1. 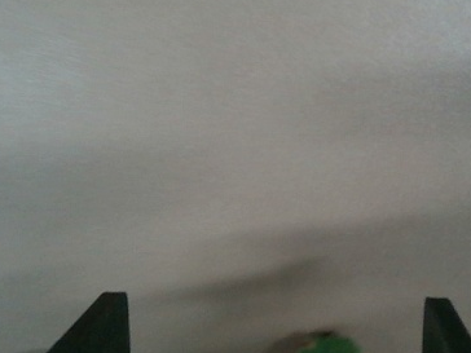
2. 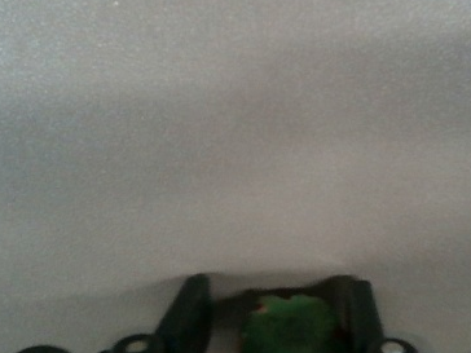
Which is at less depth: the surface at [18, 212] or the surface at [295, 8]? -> The surface at [295, 8].
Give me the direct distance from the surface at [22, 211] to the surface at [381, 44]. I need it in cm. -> 11.6cm.
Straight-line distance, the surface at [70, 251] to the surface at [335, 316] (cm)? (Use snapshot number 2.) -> 8.1cm.
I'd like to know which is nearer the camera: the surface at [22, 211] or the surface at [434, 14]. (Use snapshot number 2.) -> The surface at [434, 14].
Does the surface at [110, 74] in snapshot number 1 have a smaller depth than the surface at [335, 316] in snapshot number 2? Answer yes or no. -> No.
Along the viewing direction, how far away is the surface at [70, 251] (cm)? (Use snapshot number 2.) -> 16.0cm.
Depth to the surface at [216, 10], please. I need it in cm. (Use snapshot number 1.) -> 20.5cm.
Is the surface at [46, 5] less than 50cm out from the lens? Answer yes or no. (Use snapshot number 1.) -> Yes.
